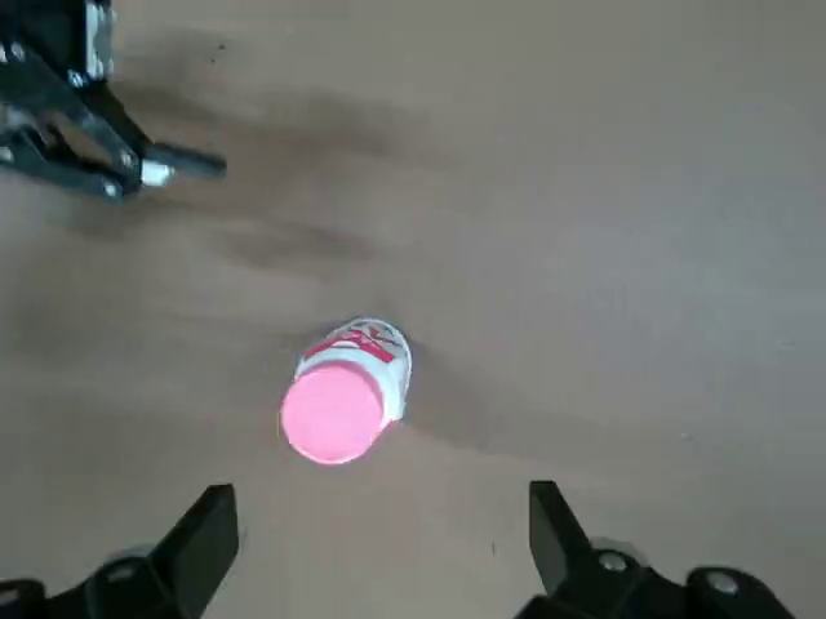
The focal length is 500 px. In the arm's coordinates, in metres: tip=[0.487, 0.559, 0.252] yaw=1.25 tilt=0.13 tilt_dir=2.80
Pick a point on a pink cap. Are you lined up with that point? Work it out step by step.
Pink cap: at (333, 410)
Where the gripper would land: (405, 384)
Gap right in the picture ≈ -0.022 m
Gap up in the picture ≈ 0.018 m (measured parallel to the ground, though from here the point appears below the landing spot)
Picture right, in the arm's axes = (cos(yaw), sin(yaw)) = (cos(1.25), sin(1.25)) = (0.315, 0.949)
Picture up, in the arm's axes = (-sin(yaw), cos(yaw)) = (-0.949, 0.315)
Move = gap right · picture right + gap up · picture up = -0.022 · (0.315, 0.949) + 0.018 · (-0.949, 0.315) = (-0.024, -0.015) m
Goal = tip + move = (0.487, 0.559) + (-0.024, -0.015) = (0.463, 0.544) m
Distance to move = √((-0.024)² + (-0.015)²) = 0.028 m
Lined up (within 0.02 m)? 0.028 ≥ 0.02, so no
